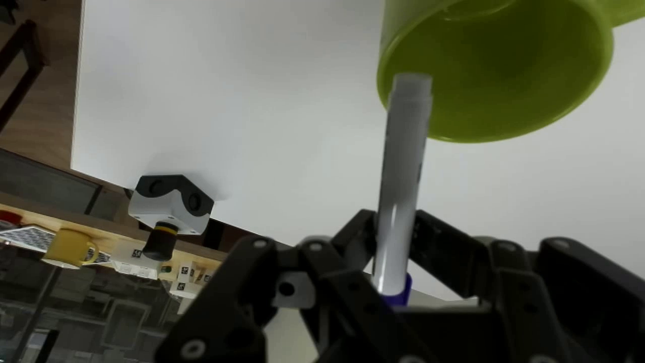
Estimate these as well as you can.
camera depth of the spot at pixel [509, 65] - 8 in
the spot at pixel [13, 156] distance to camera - 95 in
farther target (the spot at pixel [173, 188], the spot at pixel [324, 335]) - The spot at pixel [173, 188]
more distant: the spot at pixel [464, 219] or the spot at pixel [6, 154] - The spot at pixel [6, 154]
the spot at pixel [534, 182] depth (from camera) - 15 in
